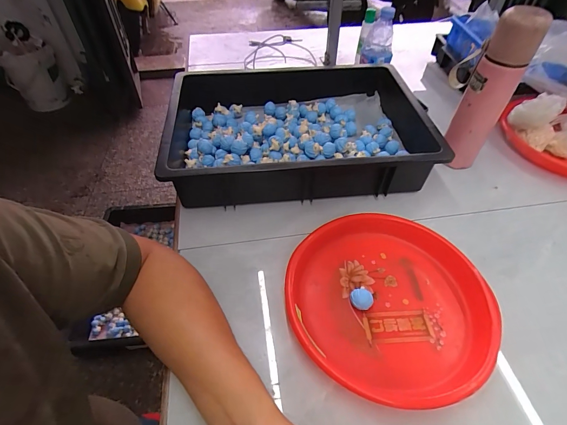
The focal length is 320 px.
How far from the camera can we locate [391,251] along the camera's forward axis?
18.76 inches

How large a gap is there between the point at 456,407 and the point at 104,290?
1.295 feet

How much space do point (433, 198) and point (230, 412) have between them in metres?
0.46

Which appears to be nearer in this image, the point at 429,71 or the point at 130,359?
the point at 429,71

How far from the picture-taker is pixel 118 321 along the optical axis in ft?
3.66

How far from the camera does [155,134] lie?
1.85m

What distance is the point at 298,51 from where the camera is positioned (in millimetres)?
884

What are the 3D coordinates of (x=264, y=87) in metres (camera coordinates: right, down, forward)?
(-0.040, -0.261, 0.671)

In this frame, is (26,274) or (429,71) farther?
(429,71)

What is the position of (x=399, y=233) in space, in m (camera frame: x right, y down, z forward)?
(0.173, 0.031, 0.480)

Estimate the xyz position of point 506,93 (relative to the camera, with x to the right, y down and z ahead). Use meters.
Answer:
(0.345, -0.184, 0.499)

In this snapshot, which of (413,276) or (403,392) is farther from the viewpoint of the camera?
(413,276)

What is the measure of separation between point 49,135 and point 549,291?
2059 millimetres

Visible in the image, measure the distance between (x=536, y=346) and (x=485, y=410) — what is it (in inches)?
4.59

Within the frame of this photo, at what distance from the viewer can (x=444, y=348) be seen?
390 millimetres

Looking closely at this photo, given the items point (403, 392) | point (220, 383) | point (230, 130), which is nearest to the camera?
point (220, 383)

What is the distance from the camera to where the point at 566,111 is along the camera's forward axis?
65.1 centimetres

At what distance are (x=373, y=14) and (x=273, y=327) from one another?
77.8 centimetres

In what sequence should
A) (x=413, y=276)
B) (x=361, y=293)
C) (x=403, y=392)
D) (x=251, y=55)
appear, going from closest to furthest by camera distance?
(x=403, y=392) → (x=361, y=293) → (x=413, y=276) → (x=251, y=55)

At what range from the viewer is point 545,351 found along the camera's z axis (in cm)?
39.2

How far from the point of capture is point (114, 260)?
34.1 centimetres

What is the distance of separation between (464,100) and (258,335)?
0.49 metres

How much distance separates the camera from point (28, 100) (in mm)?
1811
